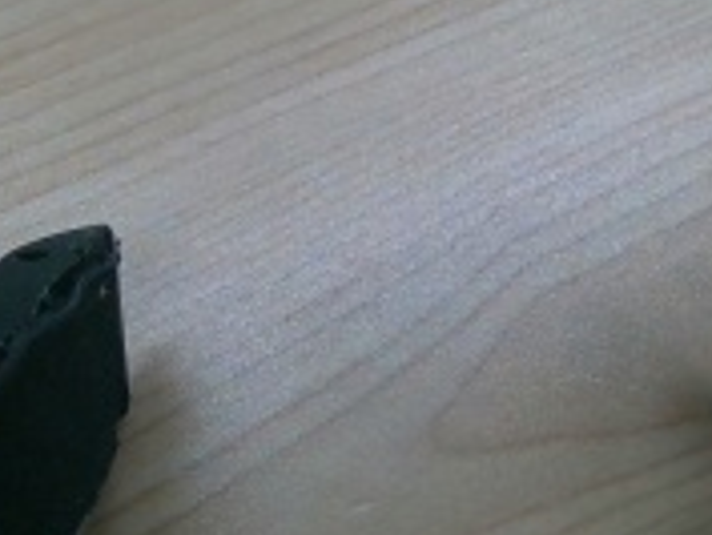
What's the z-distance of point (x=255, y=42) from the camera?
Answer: Depth: 5.1 inches.
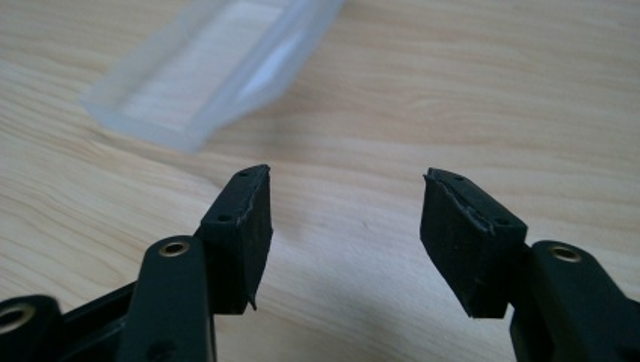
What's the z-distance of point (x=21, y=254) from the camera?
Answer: Depth: 5.9 inches.
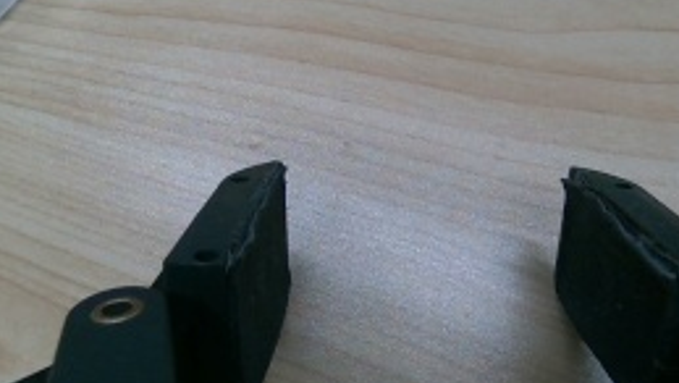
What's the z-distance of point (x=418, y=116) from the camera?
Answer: Depth: 5.0 inches.
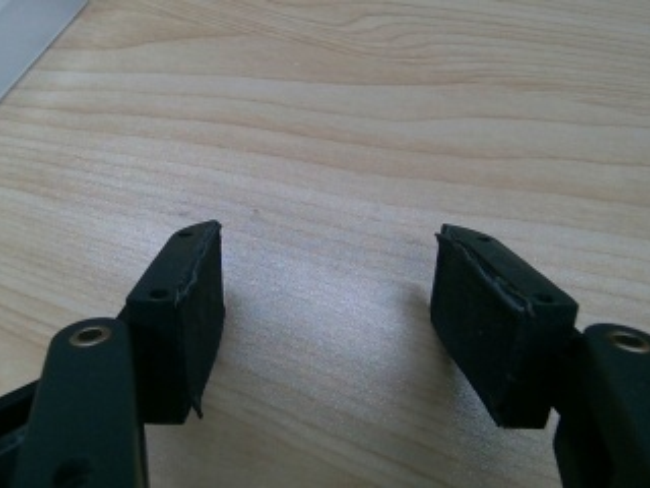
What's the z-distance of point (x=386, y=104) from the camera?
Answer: Depth: 5.8 inches.
